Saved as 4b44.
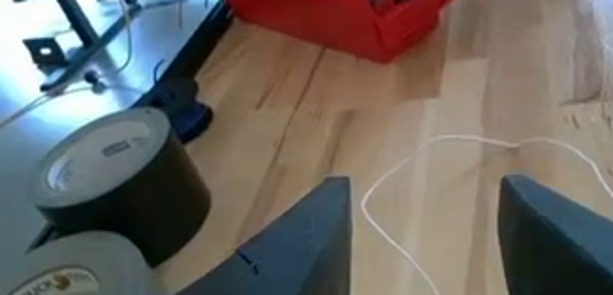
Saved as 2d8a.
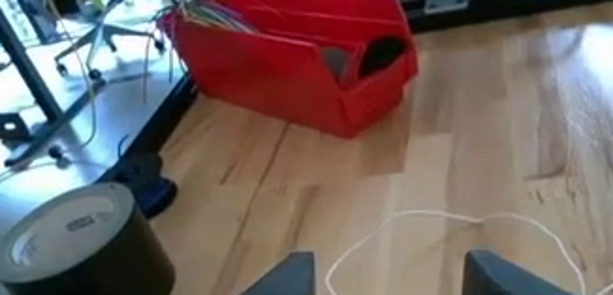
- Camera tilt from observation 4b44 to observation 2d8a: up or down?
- up
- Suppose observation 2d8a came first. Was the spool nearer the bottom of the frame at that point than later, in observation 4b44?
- yes
